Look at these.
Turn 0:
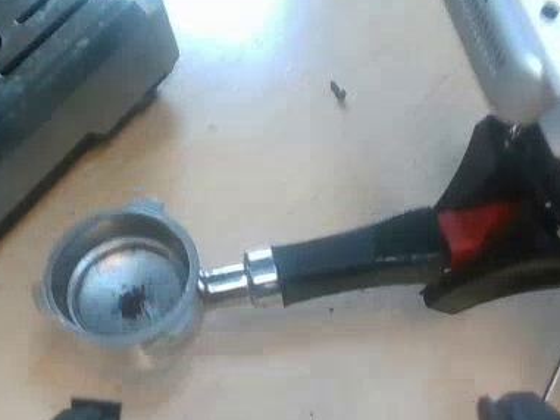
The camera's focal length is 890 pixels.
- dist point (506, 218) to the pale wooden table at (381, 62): 8 inches.
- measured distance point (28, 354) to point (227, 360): 3 inches.
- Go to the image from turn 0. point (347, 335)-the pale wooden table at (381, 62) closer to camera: Point (347, 335).
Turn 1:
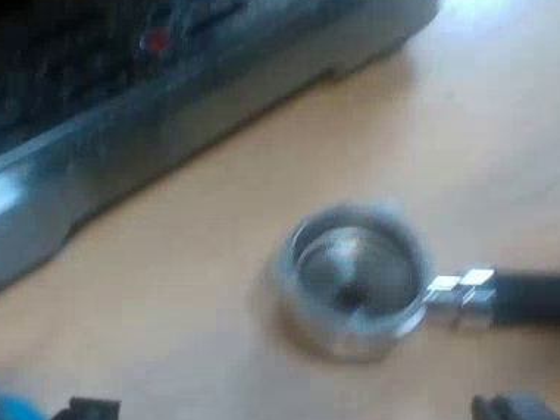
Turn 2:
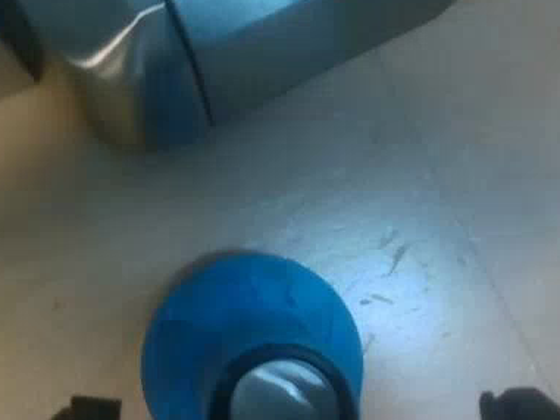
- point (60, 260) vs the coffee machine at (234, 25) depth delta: 2 inches.
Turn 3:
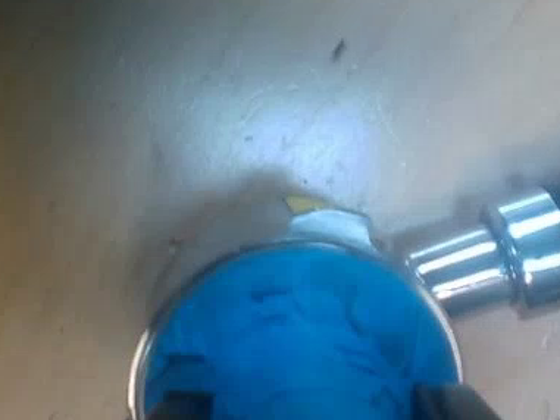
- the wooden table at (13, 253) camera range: 7 inches.
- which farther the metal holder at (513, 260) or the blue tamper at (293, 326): The metal holder.
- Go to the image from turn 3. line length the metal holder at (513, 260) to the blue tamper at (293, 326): 3 inches.
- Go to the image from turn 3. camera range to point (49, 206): 7 inches.
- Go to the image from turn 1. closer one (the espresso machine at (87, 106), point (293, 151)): The espresso machine at (87, 106).
